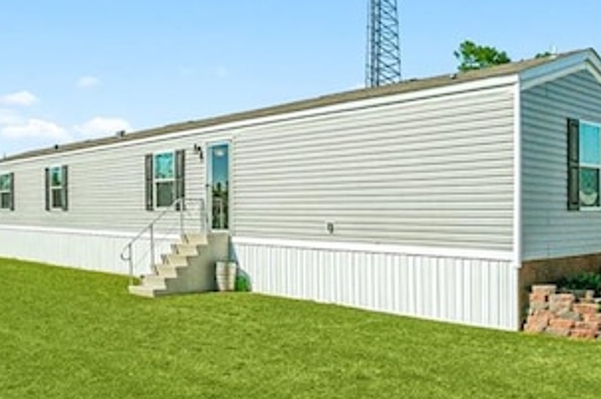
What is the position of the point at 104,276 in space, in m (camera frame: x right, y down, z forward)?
(-5.02, 1.98, 16.48)

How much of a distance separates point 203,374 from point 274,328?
2625 millimetres

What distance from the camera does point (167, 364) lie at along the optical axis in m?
7.34

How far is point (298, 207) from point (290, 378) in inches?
242

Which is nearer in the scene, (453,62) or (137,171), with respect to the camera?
(137,171)

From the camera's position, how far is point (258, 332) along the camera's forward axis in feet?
30.0

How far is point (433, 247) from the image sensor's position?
10353mm

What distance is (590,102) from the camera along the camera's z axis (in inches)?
446

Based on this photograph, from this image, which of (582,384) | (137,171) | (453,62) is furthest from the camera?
(453,62)

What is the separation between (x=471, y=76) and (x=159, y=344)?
6.12 m

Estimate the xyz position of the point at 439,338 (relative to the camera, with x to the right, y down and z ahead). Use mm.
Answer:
(1814, 1835, 8756)

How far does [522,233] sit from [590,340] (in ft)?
5.43

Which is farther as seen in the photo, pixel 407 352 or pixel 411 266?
pixel 411 266

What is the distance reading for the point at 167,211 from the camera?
52.0 feet

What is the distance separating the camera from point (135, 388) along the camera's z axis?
6.36 m

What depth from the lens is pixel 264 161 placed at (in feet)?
44.3

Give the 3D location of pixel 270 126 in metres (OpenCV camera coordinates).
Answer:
(-0.62, -1.48, 13.36)

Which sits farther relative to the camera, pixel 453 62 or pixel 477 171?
pixel 453 62

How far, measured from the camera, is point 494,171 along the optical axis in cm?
964

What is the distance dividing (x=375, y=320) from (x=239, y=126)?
229 inches

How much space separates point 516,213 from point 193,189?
26.3ft

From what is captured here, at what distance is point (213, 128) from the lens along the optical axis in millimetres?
14754

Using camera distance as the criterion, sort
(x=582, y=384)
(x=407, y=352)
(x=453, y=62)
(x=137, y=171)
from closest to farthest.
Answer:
(x=582, y=384)
(x=407, y=352)
(x=137, y=171)
(x=453, y=62)
